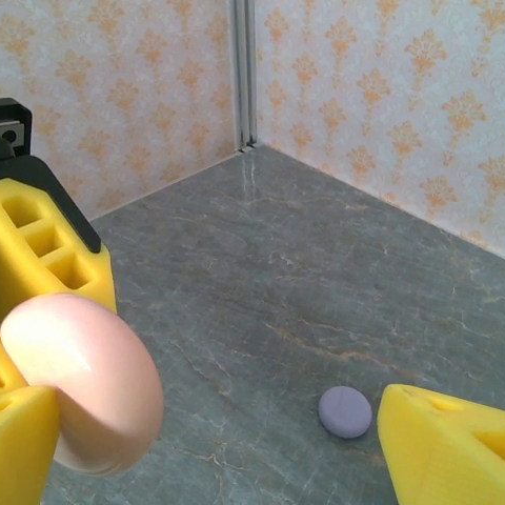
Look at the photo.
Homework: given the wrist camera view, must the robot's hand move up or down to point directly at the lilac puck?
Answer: down
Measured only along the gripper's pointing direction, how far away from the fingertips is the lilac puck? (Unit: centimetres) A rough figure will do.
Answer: 21
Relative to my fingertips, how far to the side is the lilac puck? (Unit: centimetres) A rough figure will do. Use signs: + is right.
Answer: +12
